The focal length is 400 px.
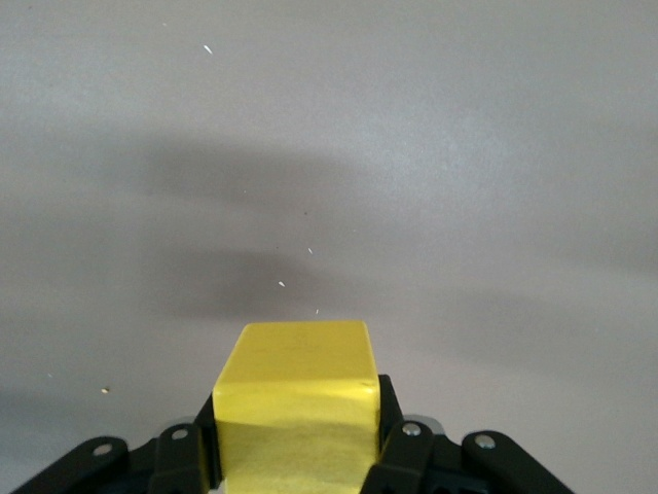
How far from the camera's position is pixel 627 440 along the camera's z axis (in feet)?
1.095

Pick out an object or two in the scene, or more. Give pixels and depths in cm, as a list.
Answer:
- block (298,407): 11.7 cm

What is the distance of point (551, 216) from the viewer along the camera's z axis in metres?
0.293

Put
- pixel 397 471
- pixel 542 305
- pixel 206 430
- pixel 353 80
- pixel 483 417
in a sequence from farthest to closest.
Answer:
1. pixel 483 417
2. pixel 542 305
3. pixel 353 80
4. pixel 206 430
5. pixel 397 471

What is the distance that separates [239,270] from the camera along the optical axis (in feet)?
0.997

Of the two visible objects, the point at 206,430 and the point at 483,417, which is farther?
the point at 483,417

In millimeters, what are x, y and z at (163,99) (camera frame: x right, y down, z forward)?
(-118, -105, 277)

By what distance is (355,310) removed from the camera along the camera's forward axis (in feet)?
1.017

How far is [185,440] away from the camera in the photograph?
0.110m

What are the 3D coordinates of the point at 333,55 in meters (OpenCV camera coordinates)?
(0.001, -0.132, 0.270)

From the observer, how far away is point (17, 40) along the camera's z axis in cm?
26.9

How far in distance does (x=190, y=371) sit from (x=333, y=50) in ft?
0.873

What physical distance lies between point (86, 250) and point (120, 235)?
0.030m

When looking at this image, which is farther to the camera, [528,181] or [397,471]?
[528,181]

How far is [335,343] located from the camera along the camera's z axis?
144mm

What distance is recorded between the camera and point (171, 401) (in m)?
0.328

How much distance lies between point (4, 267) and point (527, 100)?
40.8 cm

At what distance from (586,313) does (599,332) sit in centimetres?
2.1
